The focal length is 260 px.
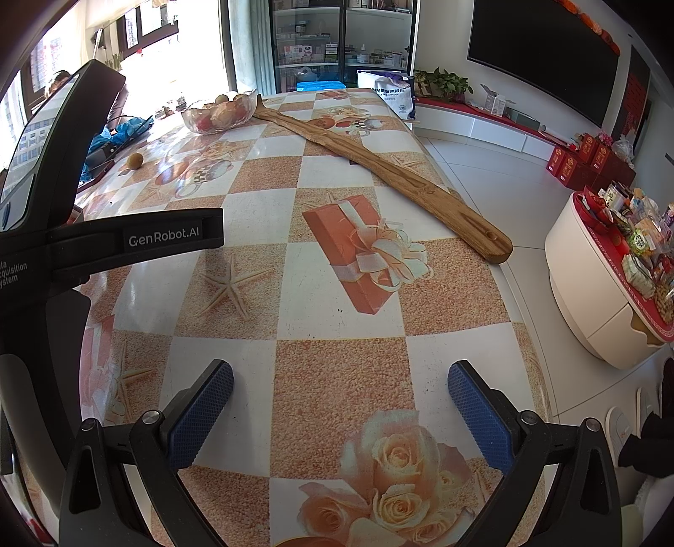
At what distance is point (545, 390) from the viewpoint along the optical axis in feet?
0.316

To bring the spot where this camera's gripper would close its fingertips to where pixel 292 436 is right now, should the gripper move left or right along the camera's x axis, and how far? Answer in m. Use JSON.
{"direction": "left", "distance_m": 0.021}

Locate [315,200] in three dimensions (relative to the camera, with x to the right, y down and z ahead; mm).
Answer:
(-19, -66, 189)

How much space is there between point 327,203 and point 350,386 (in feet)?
0.434

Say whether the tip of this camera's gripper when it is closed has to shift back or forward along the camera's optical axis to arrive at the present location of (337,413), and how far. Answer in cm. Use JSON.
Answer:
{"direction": "back", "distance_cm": 2.7}

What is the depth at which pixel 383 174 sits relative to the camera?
0.643ft

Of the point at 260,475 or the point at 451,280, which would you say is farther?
the point at 451,280

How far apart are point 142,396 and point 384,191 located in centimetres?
21.6

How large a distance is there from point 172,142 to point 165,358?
36.9cm

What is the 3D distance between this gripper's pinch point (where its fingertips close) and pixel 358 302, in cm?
3.1

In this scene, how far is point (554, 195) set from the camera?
124.0cm

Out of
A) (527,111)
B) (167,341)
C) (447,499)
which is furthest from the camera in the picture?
(527,111)

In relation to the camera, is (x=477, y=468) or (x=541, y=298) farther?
(x=541, y=298)

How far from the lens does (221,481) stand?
0.080 m

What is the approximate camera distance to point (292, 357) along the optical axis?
4.62 inches

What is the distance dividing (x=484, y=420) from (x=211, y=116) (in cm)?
42.2

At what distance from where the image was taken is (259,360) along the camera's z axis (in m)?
0.116

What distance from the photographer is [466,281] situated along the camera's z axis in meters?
0.140

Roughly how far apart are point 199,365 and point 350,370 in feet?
0.244

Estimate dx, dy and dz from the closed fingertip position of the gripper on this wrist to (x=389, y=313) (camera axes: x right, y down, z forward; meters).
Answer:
(0.024, -0.023, 0.002)

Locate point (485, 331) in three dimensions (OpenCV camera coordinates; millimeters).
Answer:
(77, 23, 120)

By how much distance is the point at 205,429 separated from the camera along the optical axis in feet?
0.249

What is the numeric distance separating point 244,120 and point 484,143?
192.3 centimetres

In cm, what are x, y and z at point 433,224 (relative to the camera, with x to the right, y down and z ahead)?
(6.6, -4.4, 17.0)

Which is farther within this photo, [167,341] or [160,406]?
[167,341]

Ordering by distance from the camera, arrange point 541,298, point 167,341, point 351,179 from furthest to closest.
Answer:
point 541,298 → point 351,179 → point 167,341

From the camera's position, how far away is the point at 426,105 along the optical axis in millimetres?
1351
